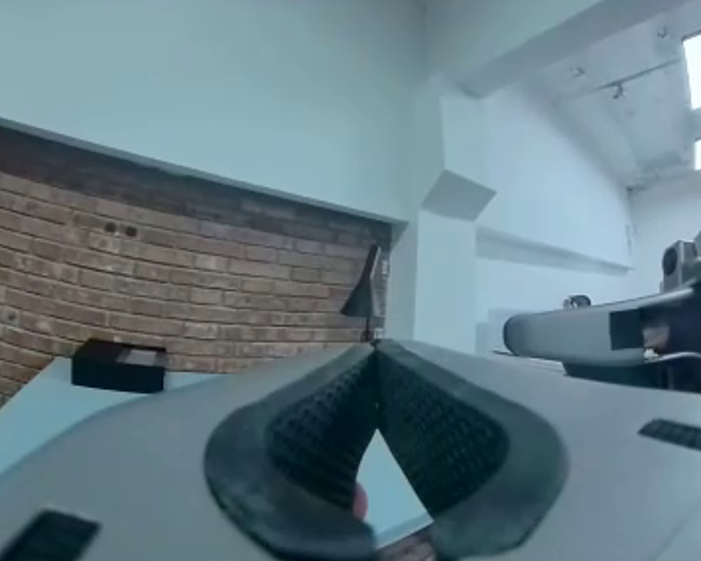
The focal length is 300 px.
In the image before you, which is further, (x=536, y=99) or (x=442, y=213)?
(x=536, y=99)

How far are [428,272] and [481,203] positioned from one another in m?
0.47

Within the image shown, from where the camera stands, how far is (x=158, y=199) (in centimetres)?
90.5

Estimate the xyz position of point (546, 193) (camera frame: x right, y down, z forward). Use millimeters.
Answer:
(1594, -630, 2050)

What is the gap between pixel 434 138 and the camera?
116.7 cm

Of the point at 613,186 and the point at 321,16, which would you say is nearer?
the point at 321,16

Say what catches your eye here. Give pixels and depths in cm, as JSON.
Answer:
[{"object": "black box", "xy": [119, 367], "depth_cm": 71.4}]

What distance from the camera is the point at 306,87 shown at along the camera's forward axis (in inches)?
39.83

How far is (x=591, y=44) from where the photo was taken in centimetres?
75.8

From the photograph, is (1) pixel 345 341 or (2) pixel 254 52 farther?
(1) pixel 345 341

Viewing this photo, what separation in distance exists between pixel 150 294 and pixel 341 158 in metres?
0.85

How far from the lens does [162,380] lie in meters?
0.78

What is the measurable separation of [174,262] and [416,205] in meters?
0.98

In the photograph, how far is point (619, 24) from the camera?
613 millimetres

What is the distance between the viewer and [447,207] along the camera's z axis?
4.323 ft

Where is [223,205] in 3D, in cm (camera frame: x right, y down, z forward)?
(-46.7, -25.5, 102.3)

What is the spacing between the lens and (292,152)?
3.311 ft

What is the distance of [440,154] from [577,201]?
2332 mm
